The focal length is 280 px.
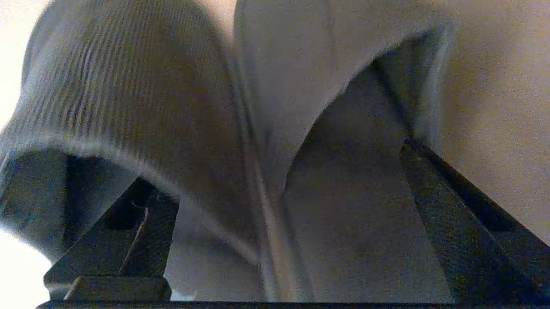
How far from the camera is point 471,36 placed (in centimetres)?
16.0

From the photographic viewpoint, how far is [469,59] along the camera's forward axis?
159 millimetres

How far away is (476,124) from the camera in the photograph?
14.8 centimetres

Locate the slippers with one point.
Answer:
(129, 94)

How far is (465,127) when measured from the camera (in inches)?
5.99

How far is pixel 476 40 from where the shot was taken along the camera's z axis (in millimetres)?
158

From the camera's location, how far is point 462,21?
16.3cm
